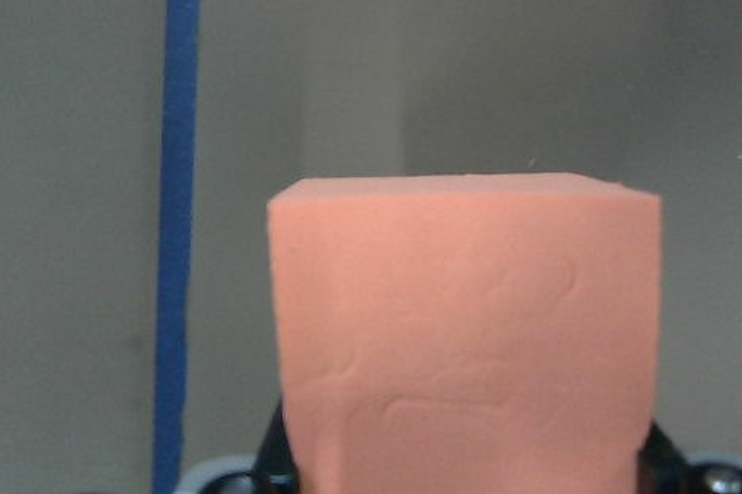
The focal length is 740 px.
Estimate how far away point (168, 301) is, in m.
0.234
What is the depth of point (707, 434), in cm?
25.2
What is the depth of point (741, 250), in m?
0.247
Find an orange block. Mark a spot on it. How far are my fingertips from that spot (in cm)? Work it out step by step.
Where the fingertips would meet: at (451, 409), depth ≈ 16.0 cm
Orange block: at (468, 317), depth ≈ 12.2 cm
Ahead = object depth - fingertip depth = 12.2 - 16.0 = -3.8 cm
Right of the fingertips ≈ 0.0 cm
Down from the fingertips ≈ -2.9 cm
Straight-line distance = sqrt(ahead^2 + right^2 + down^2) = sqrt((-3.8)^2 + 0.0^2 + (-2.9)^2) = 4.8 cm
